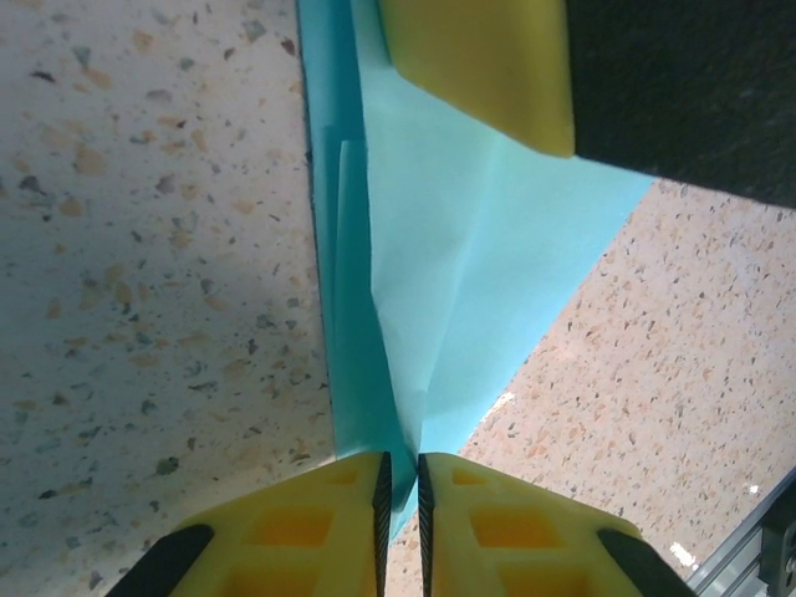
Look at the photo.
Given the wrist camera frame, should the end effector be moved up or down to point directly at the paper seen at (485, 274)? up
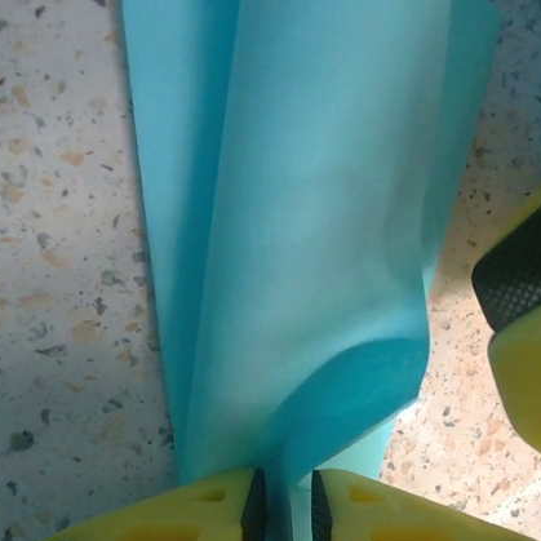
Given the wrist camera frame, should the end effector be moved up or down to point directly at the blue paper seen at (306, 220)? up
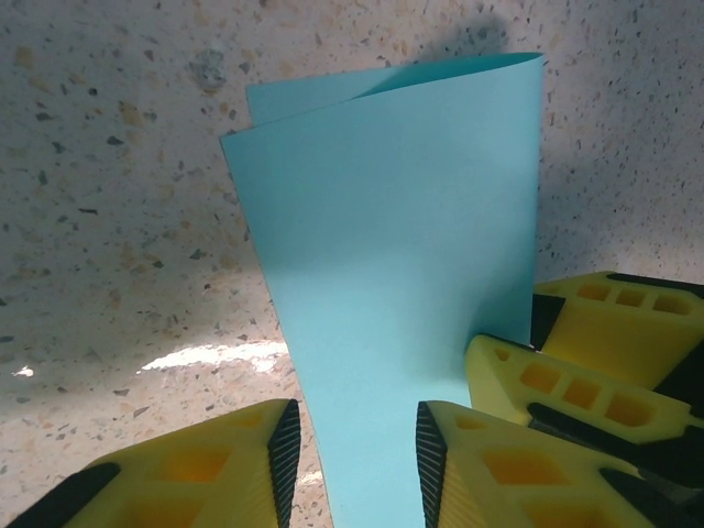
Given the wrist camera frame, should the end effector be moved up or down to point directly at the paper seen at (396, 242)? up
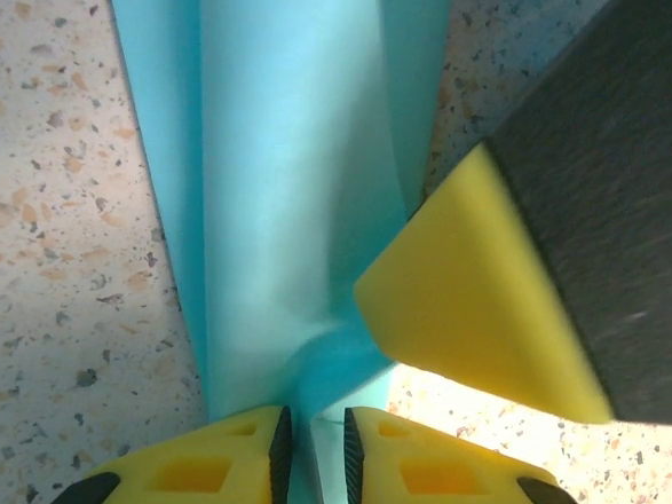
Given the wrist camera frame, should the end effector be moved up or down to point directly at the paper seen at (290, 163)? up
